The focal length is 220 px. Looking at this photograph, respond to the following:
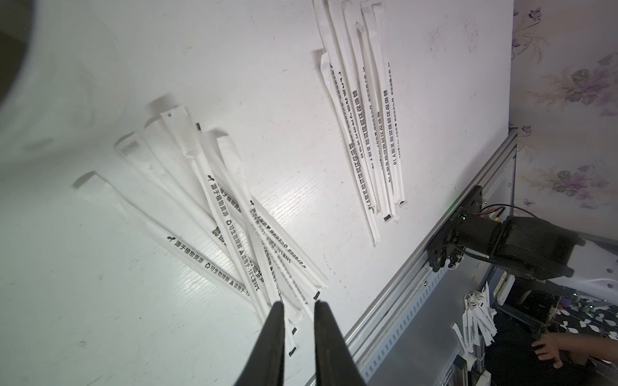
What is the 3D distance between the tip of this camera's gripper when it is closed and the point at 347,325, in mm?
266

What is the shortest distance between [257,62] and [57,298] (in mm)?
204

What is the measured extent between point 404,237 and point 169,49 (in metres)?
0.365

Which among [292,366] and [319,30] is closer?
[319,30]

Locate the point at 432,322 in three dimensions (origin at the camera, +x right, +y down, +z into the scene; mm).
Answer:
(285, 277, 486)

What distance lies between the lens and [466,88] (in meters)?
0.367

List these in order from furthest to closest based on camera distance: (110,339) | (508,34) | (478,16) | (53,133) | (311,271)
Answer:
1. (508,34)
2. (478,16)
3. (311,271)
4. (110,339)
5. (53,133)

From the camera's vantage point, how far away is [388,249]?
0.335 m

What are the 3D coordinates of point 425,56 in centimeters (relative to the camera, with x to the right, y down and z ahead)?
(16.1, -16.7, 28.9)

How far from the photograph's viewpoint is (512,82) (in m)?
0.508

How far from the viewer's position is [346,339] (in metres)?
0.072

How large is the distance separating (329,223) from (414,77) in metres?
0.213

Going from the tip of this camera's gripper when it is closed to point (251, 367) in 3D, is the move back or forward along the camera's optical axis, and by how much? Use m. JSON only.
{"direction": "back", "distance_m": 0.033}

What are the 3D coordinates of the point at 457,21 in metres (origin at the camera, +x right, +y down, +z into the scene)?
(0.220, -0.229, 0.313)

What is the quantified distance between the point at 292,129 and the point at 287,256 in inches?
4.79

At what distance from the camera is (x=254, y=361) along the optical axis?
0.206ft

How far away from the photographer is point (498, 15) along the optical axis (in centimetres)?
37.8

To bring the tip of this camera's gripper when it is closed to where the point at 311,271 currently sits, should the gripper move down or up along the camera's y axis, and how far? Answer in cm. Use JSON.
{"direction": "down", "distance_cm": 3.8}

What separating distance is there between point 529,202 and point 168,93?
88.2cm

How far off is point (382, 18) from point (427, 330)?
56.0cm

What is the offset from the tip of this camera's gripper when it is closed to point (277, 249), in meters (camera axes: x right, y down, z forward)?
(-0.028, 0.006, 0.124)

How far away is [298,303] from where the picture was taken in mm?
252

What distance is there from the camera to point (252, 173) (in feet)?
0.627

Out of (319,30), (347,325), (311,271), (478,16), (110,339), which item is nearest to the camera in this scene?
(110,339)

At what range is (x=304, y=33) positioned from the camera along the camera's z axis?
7.52 inches

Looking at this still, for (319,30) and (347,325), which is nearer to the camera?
(319,30)

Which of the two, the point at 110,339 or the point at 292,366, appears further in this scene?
the point at 292,366
